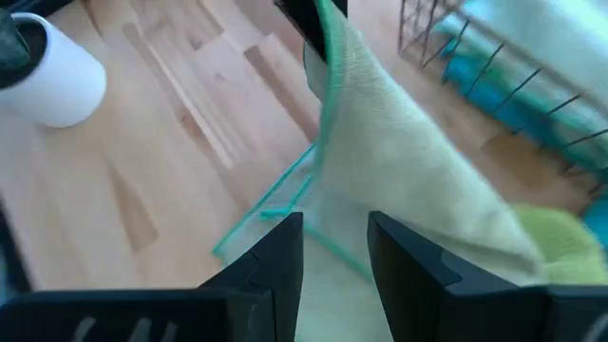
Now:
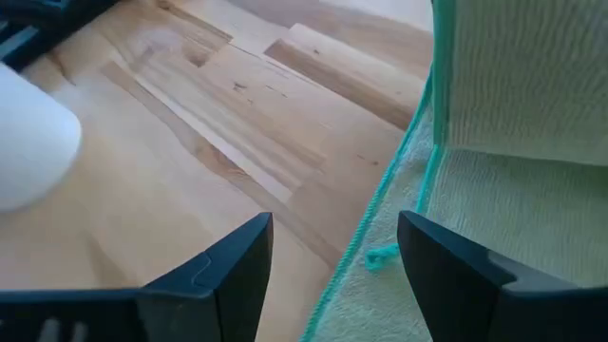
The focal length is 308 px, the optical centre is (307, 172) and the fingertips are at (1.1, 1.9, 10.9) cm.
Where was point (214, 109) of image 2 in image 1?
[198, 90]
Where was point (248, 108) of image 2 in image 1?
[221, 97]
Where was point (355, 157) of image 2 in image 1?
[277, 152]
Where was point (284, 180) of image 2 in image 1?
[232, 156]
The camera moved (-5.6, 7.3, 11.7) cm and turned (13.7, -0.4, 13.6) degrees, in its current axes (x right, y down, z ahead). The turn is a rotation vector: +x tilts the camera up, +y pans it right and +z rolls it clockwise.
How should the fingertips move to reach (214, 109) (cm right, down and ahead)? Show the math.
Same point in image 1: (198, 90)
Lens distortion: small
Without the rotation = (198, 90) rotated by (-13.7, 0.4, -13.6) degrees = (196, 192)
Shift in y = 192 − 109 = 83 px
Pixels from centre = 192 − 172 = 20 px
Depth = (focal length × move down − pixels from centre × move ahead) / shift = (308 × 7.3 − 20 × 11.7) / 83 = (2248.4 − 234) / 83 = 2014.4 / 83 = 24.3 cm
Right of the camera = (x − centre x) × depth / focal length = (214 − 307) × 24.3 / 308 = -7.3 cm
Down from the camera = (y − centre y) × depth / focal length = (109 − 172) × 24.3 / 308 = -5.0 cm
From the fingertips = (right, down, depth) − fingertips = (-7.3, -5.0, 24.3) − (1.1, 1.9, 10.9) = (-8.4, -6.9, 13.4) cm
Would closing now pinch that exact spot? no
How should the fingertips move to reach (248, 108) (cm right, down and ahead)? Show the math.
Same point in image 1: (221, 97)
Lens distortion: small
Without the rotation = (221, 97) rotated by (-13.7, 0.4, -13.6) degrees = (219, 193)
Shift in y = 193 − 108 = 85 px
Pixels from centre = 193 − 172 = 21 px
Depth = (focal length × move down − pixels from centre × move ahead) / shift = (308 × 7.3 − 21 × 11.7) / 85 = (2248.4 − 245.7) / 85 = 2002.7 / 85 = 23.6 cm
Right of the camera = (x − centre x) × depth / focal length = (248 − 307) × 23.6 / 308 = -4.5 cm
Down from the camera = (y − centre y) × depth / focal length = (108 − 172) × 23.6 / 308 = -4.9 cm
From the fingertips = (right, down, depth) − fingertips = (-4.5, -4.9, 23.6) − (1.1, 1.9, 10.9) = (-5.6, -6.8, 12.7) cm
Would closing now pinch that exact spot? no
